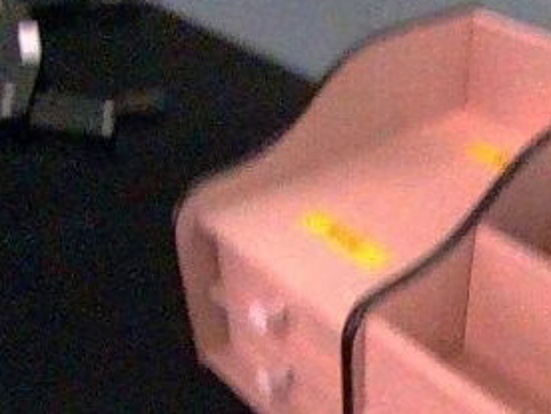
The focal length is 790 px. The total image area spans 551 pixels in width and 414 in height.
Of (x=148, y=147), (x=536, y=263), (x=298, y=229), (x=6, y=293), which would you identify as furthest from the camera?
(x=148, y=147)

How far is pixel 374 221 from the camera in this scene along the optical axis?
13.52 inches

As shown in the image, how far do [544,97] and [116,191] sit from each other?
0.290 m

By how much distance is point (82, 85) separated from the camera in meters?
0.700

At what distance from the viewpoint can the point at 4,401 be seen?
38.5 cm

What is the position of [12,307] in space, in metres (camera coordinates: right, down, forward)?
(-0.139, 0.055, 0.445)

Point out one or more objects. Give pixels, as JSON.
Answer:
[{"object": "tiered storage box", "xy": [422, 353]}]

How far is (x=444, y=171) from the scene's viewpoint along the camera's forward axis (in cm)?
37.9

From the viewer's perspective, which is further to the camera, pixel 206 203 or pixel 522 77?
pixel 522 77

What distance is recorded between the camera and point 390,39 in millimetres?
383

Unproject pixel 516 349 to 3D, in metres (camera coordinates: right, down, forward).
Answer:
(0.095, 0.055, 0.296)

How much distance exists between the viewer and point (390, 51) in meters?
0.385

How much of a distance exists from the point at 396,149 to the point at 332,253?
9.6 cm

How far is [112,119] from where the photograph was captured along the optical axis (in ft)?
1.239

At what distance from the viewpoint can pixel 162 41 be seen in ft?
2.564

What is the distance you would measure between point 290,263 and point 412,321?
0.186ft

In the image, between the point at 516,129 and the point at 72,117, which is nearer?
the point at 72,117

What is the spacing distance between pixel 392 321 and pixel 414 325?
0.013 meters
